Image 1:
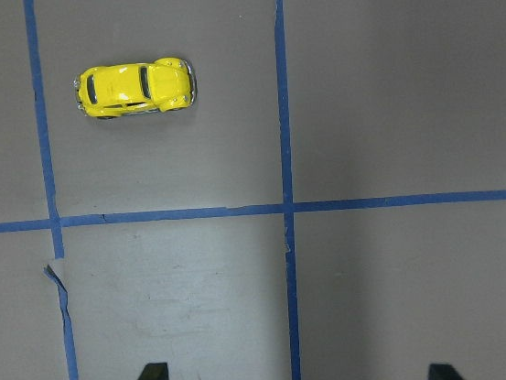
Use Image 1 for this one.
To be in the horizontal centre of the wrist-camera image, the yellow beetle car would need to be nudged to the right.
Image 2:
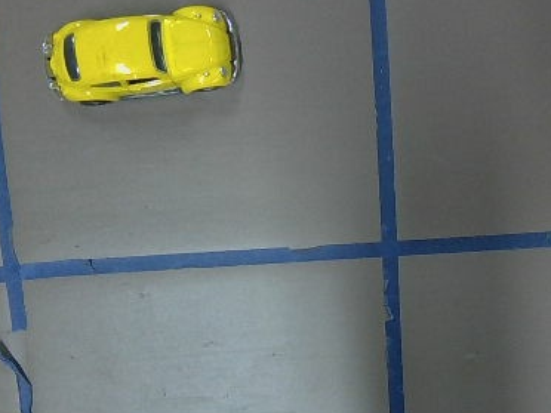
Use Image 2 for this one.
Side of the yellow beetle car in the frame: left.
